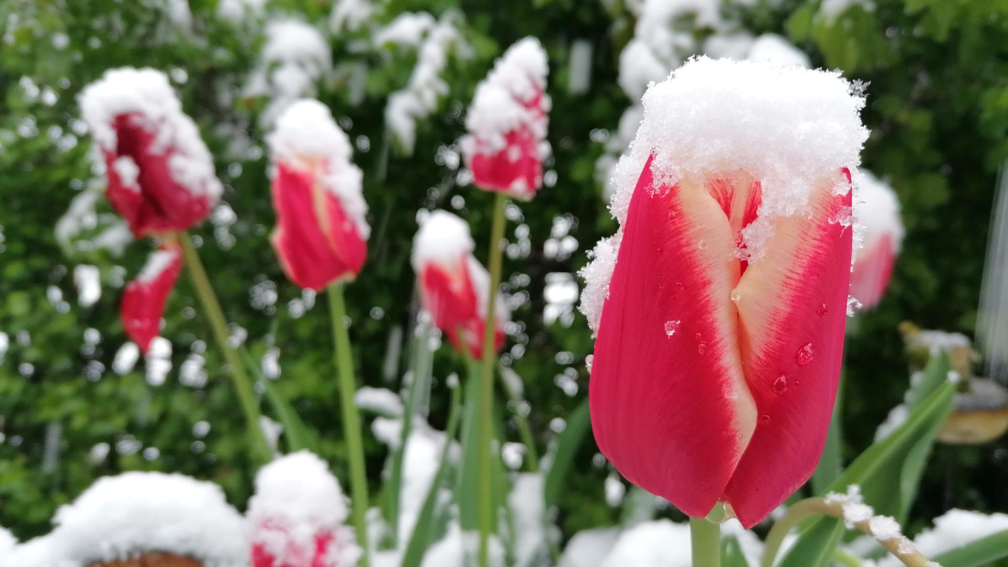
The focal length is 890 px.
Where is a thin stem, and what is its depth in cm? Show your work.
Position in the image: (351, 419)
Endpoints: (335, 283), (367, 564)
Apparent span = sqrt((367 - 335)**2 + (564 - 283)**2) = 283 px
Actual span ~ 9.5 cm
Depth = focal length * actual span / apparent span = 890 * 9.5 / 283 = 29.9 cm
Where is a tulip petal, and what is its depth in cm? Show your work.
Position in the image: (671, 348)
Endpoints: (647, 164), (680, 508)
Apparent span = sqrt((680 - 647)**2 + (508 - 164)**2) = 346 px
Actual span ~ 5.7 cm
Depth = focal length * actual span / apparent span = 890 * 5.7 / 346 = 14.7 cm
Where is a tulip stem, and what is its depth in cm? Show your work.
Position in the image: (227, 348)
Endpoints: (182, 231), (267, 461)
Apparent span = sqrt((267 - 182)**2 + (461 - 231)**2) = 245 px
Actual span ~ 8.5 cm
Depth = focal length * actual span / apparent span = 890 * 8.5 / 245 = 30.9 cm
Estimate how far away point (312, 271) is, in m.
0.302
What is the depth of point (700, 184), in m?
0.143
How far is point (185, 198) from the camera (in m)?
0.301
